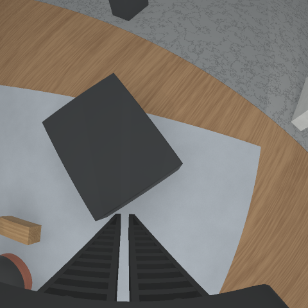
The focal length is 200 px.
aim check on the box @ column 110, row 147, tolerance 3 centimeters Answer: no
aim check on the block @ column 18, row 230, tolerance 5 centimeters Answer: no
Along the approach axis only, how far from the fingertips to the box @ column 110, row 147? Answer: roughly 0.7 centimeters
